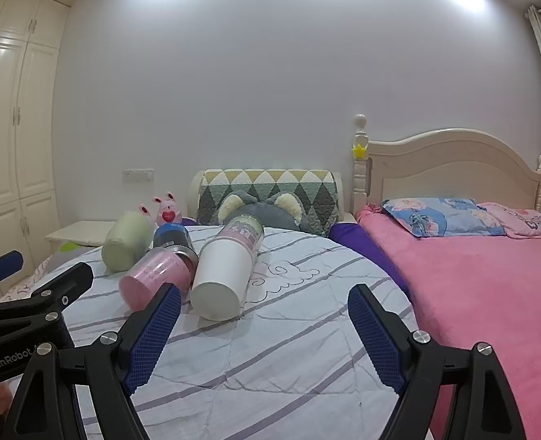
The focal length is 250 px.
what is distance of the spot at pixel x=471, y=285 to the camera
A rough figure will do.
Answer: approx. 21 in
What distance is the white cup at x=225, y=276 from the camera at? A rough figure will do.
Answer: approx. 10 in
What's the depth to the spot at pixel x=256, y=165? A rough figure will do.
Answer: approx. 52 in
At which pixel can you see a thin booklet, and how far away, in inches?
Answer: not in view
